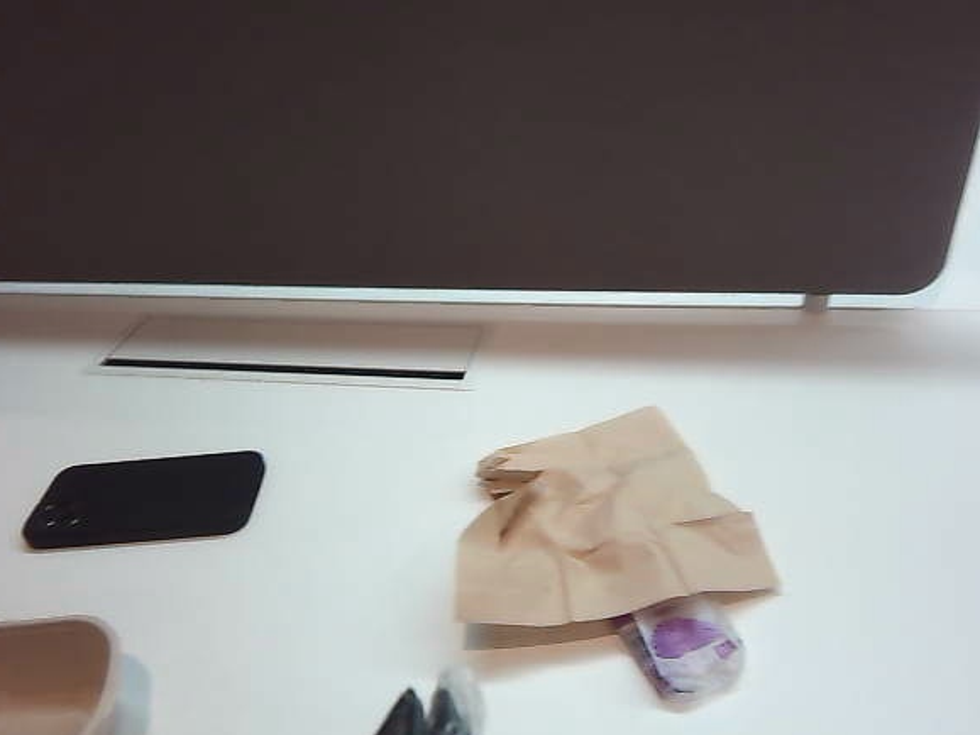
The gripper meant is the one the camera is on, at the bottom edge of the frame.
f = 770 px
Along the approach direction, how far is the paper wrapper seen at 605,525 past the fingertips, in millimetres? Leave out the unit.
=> 320
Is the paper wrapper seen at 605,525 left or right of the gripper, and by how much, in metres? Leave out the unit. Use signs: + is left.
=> -0.067
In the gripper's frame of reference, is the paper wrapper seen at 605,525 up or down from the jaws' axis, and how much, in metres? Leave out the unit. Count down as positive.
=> 0.244
